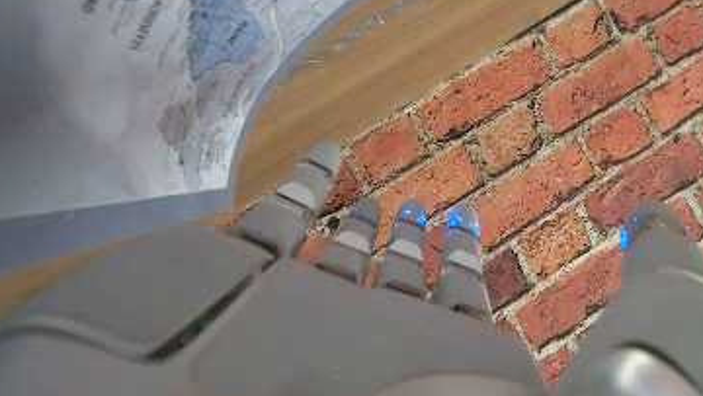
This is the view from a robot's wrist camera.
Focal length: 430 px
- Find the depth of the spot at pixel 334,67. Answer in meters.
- Roughly 0.34 m
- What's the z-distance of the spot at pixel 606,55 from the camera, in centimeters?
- Roughly 53 cm
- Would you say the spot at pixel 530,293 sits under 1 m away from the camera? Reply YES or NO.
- YES
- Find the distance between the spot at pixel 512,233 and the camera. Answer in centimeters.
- Roughly 54 cm
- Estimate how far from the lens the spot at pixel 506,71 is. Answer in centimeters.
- Roughly 55 cm
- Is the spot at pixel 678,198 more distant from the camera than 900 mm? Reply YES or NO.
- NO
